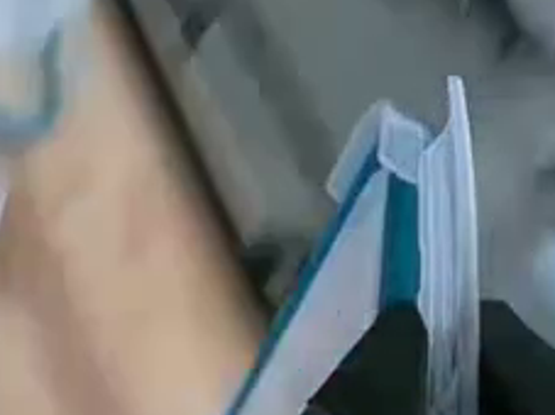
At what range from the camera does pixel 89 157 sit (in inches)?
20.02

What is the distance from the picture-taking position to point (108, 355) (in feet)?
1.42

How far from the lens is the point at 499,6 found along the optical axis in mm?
2974

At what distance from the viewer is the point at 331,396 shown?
76 mm

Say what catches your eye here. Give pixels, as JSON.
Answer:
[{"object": "thin clear lid", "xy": [389, 228]}]

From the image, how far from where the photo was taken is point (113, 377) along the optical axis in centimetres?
42.4

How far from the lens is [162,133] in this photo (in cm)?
55.7

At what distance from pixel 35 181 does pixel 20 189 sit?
0.037ft

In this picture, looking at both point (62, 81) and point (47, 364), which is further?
point (62, 81)

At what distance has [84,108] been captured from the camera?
531 mm

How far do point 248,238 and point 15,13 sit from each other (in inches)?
8.52

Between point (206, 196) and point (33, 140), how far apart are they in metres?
0.11

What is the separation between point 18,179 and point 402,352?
1.365 ft

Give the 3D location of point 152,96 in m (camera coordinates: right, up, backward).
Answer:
(-0.086, 0.078, -0.574)

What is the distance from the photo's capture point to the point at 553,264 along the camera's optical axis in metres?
2.22

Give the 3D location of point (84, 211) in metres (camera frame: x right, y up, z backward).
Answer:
(-0.111, -0.002, -0.481)
